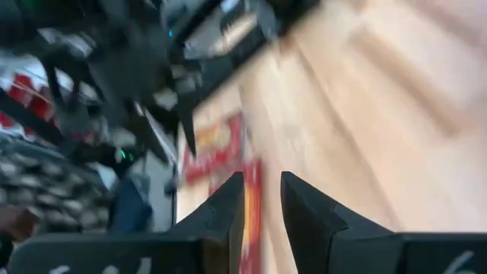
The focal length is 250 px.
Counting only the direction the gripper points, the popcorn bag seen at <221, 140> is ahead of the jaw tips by 13.4 inches.
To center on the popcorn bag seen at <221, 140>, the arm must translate left.
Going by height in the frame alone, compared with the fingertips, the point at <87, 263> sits lower.
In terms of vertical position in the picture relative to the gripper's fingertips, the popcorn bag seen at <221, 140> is further up.
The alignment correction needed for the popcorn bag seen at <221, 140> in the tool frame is 2.0 inches to the left and 4.4 inches down.
